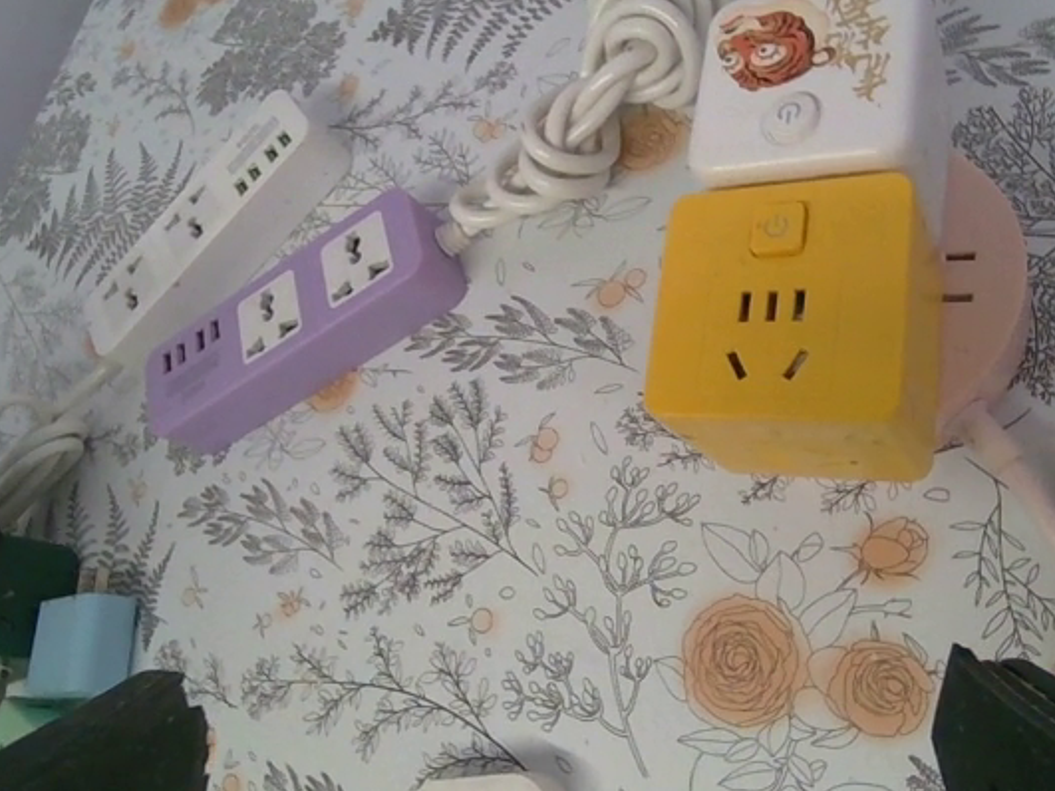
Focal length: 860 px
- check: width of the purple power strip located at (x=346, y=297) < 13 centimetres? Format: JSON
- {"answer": true}
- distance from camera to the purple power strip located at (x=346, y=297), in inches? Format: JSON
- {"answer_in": 14.1}
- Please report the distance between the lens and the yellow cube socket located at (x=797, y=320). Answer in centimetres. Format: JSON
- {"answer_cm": 19.4}
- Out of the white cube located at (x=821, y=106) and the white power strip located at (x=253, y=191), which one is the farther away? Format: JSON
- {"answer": "white power strip"}
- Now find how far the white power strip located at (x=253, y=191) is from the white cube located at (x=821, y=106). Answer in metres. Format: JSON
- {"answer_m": 0.294}
